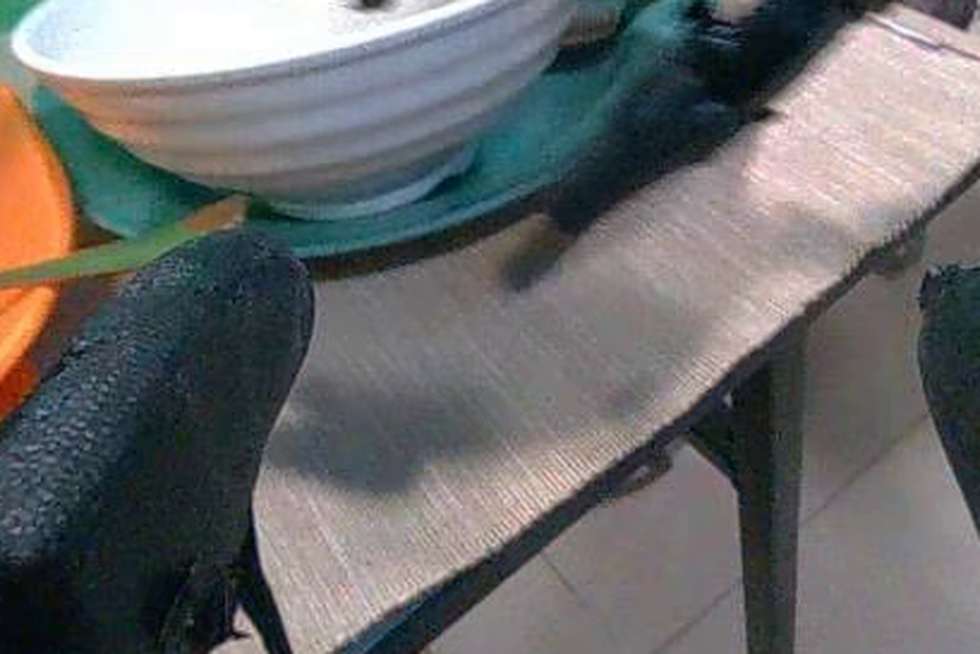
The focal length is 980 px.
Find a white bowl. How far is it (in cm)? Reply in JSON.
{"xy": [224, 94], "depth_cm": 20.6}
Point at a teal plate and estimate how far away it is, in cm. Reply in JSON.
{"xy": [123, 195], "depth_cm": 28.1}
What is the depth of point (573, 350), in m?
0.250
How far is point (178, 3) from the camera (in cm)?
30.3
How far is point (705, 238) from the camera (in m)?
0.269
